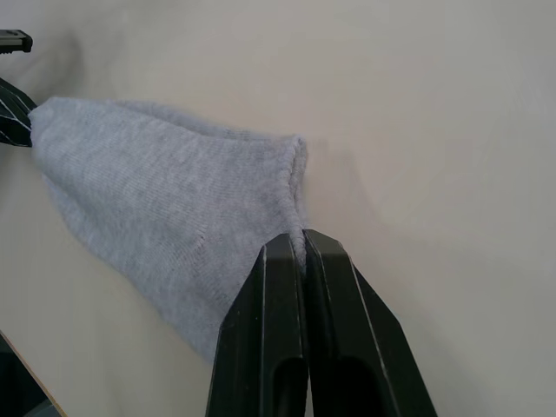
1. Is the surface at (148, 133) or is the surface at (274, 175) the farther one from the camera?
surface at (148, 133)
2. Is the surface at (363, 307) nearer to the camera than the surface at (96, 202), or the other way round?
surface at (363, 307)
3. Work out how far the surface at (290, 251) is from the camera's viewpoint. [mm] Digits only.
79
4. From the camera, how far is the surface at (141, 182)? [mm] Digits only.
137
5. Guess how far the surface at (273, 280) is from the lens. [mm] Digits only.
69
